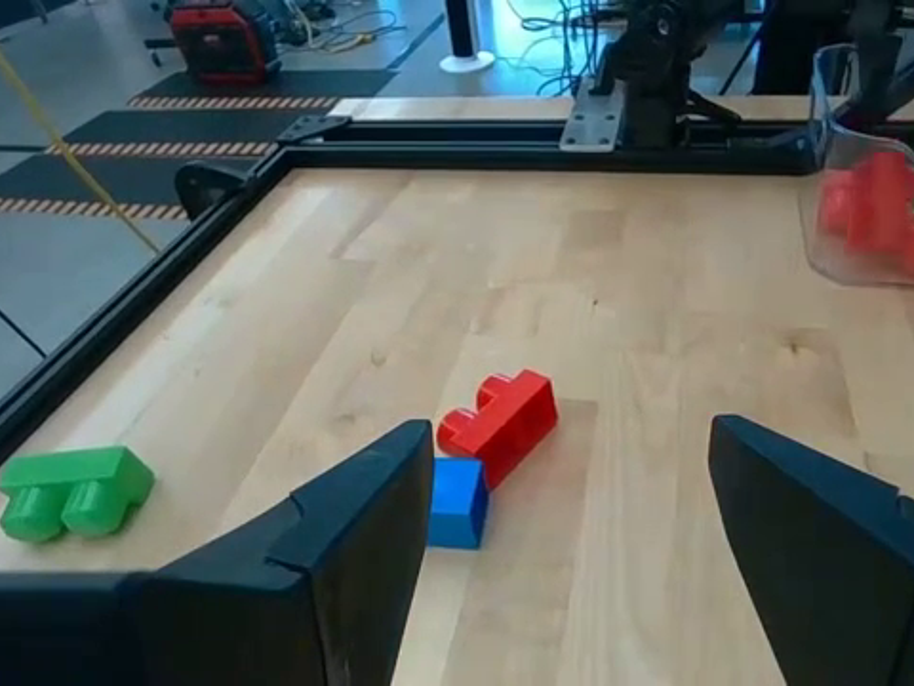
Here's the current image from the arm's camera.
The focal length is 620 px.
How wide does the green block at pixel (75,488) measure?
=> 4.3 cm.
What's the camera depth reading for the small blue single-stud block at pixel (459,484)?
=> 29.2 cm.
